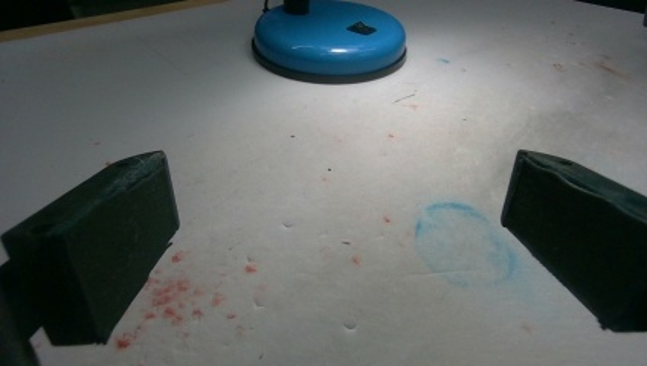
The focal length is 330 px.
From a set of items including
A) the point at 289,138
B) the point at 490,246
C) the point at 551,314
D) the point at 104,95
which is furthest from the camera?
the point at 104,95

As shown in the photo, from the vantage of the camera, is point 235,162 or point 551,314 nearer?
point 551,314

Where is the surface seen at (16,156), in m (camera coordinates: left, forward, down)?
(0.176, 0.188, -0.015)

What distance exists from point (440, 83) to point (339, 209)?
0.551 ft

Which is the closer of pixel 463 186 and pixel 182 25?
pixel 463 186

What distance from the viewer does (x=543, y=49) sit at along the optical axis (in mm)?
336

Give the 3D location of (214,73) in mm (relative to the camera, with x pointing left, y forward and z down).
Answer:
(90, 271, -90)

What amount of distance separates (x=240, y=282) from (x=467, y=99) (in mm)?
217

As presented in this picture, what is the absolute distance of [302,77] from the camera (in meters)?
0.27

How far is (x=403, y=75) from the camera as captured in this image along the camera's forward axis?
0.927 ft

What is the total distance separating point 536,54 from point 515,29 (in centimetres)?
6.7

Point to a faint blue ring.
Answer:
(466,243)

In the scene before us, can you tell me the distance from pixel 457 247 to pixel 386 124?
0.337 feet

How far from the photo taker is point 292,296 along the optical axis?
13.4cm

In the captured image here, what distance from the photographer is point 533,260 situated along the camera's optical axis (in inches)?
5.96

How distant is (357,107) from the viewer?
0.793ft

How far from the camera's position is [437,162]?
200mm

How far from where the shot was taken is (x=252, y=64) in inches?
11.30
